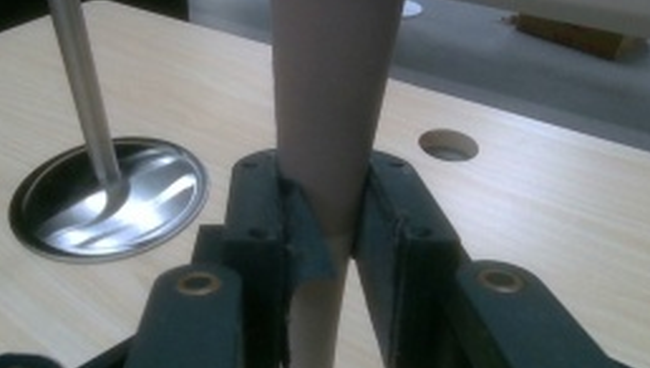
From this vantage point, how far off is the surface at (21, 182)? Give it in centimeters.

40.9cm.

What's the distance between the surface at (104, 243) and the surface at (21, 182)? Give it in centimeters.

11.2cm.

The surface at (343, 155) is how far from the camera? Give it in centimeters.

7.6cm.

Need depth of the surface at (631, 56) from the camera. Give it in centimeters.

216.4cm.

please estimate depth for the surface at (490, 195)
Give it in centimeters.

42.7cm.

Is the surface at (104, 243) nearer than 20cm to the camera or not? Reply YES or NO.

NO.

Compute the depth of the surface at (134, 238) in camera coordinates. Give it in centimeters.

36.2cm.

